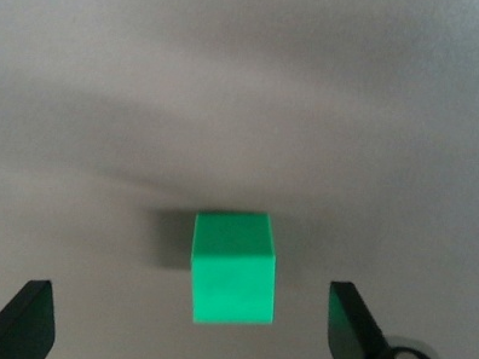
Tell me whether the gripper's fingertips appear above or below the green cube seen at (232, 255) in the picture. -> In the picture, the gripper's fingertips are below the green cube seen at (232, 255).
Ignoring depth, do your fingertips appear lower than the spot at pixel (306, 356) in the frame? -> No.
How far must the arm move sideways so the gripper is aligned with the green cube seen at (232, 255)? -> For the green cube seen at (232, 255): 1.5cm right.
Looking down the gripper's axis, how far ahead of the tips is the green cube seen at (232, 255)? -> Close to 2.1cm.
